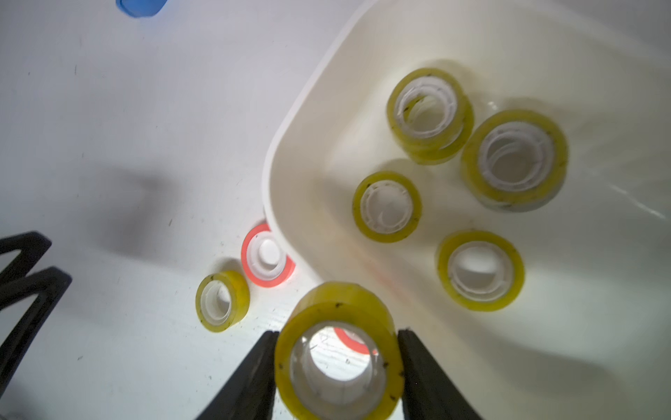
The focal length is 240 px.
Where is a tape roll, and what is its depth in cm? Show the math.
Pixel: (341, 305)
Endpoints: (275, 351), (399, 351)
Size in pixels = 399 - 275 = 124 px
Physical size ~ 4.1 cm
Distance = focal length * physical size / size in pixels = 240 * 4.1 / 124 = 7.9 cm
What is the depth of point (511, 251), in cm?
14.4
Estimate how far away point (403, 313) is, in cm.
17.1
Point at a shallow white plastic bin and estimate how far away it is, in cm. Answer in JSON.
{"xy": [569, 355], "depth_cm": 14.8}
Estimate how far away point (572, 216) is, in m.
0.150
